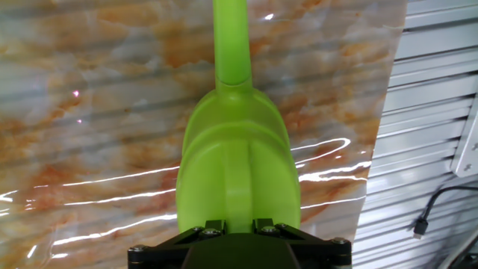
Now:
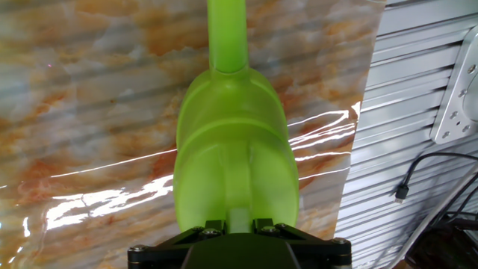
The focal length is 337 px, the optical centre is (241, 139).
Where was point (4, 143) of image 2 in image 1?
[17, 146]
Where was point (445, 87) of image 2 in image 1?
[466, 117]
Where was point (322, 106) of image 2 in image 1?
[337, 128]
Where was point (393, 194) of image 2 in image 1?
[411, 229]
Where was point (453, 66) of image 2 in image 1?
[474, 95]
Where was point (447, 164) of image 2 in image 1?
[470, 199]
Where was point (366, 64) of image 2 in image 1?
[383, 88]
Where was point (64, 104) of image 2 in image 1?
[79, 111]
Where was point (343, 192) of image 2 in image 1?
[359, 223]
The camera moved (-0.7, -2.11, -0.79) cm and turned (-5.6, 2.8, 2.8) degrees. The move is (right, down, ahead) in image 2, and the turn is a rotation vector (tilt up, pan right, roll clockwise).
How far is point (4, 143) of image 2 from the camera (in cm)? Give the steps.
Same point in image 1: (17, 146)
Lens distortion: small
Without the rotation = (17, 146) rotated by (5.6, -2.8, -2.8) degrees = (-8, 124)
Parallax in y = 124 - 143 = -19 px
Pixels from centre = 124 - 139 = -15 px
Depth = (focal length * move down - pixels from centre * move ahead) / parallax = (337 * (-2.11) - (-15) * (-0.79)) / (-19) = (-711.07 - 11.85) / (-19) = -722.92 / (-19) = 38.0 cm
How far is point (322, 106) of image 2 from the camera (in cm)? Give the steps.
Same point in image 1: (337, 128)
Lens distortion: small
Without the rotation = (337, 128) rotated by (5.6, -2.8, -2.8) degrees = (319, 91)
Parallax in y = 91 - 106 = -15 px
Pixels from centre = 91 - 139 = -48 px
Depth = (focal length * move down - pixels from centre * move ahead) / parallax = (337 * (-2.11) - (-48) * (-0.79)) / (-15) = (-711.07 - 37.92) / (-15) = -748.99 / (-15) = 49.9 cm
